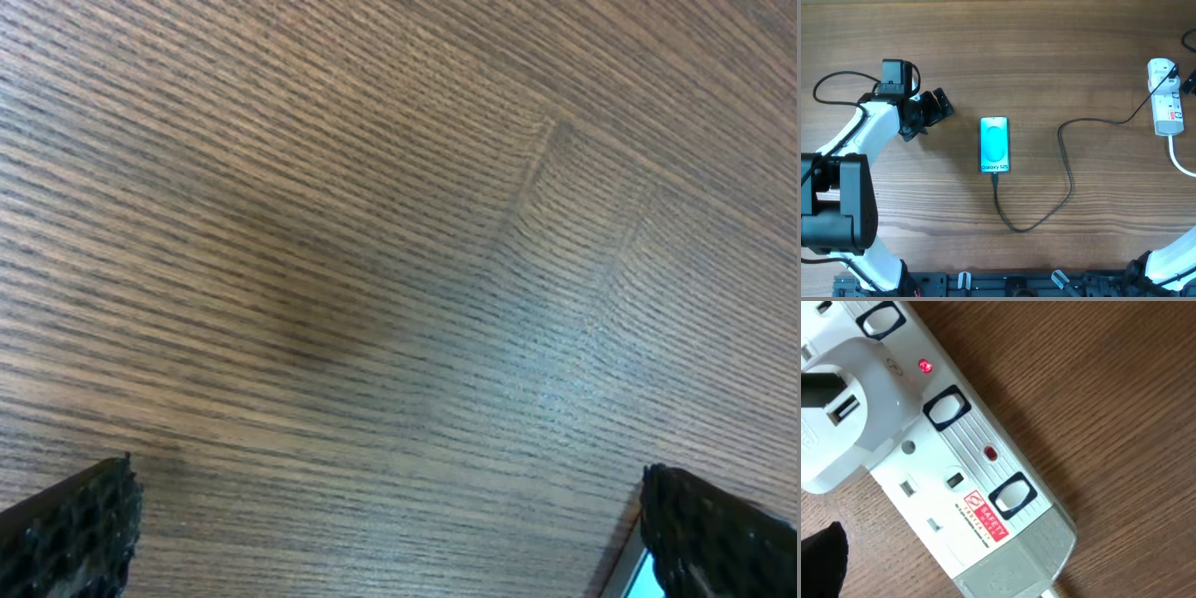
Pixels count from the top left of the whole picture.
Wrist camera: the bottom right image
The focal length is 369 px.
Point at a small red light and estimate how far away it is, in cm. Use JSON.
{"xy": [926, 367], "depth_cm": 18.3}
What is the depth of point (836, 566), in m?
0.090
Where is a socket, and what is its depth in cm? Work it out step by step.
Pixel: (948, 454)
Edges: (864, 468), (971, 387)
Size in pixels = sqrt((971 - 864)**2 + (468 - 387)**2) = 134 px
Physical size ~ 6.4 cm
Distance from the camera = focal length * physical size / size in pixels = 369 * 6.4 / 134 = 17.6 cm
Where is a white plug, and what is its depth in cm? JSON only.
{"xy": [835, 425], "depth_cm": 15.1}
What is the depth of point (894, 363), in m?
0.162
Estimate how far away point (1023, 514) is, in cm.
18.1
